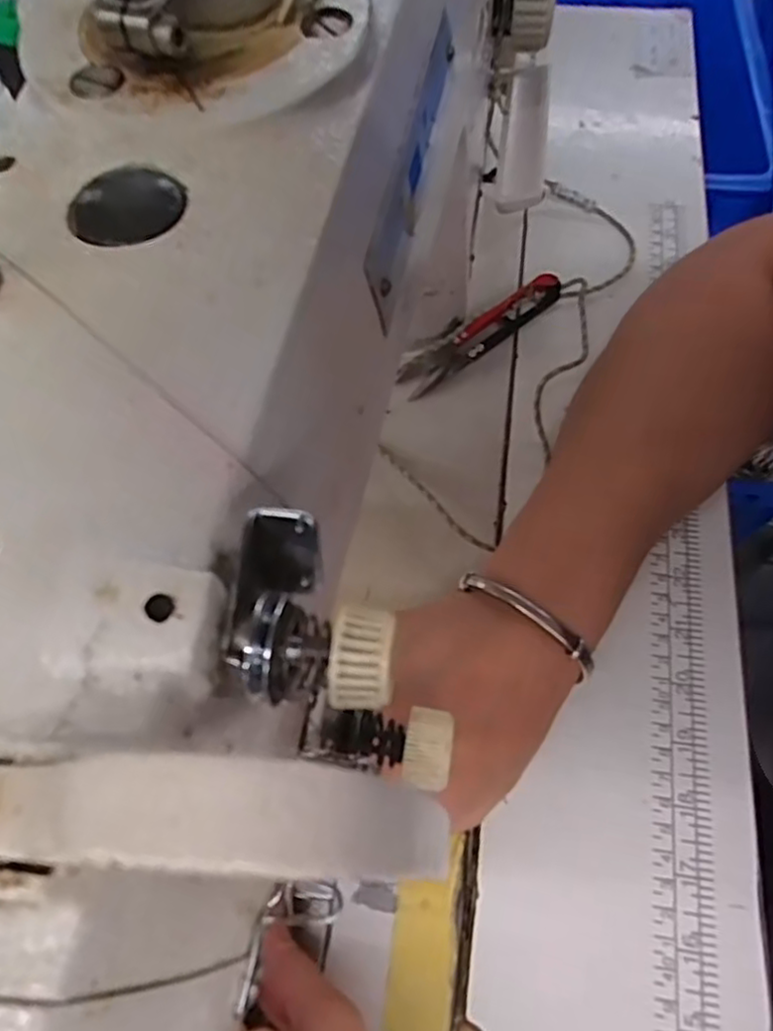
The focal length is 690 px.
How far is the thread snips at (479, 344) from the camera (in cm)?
38.6
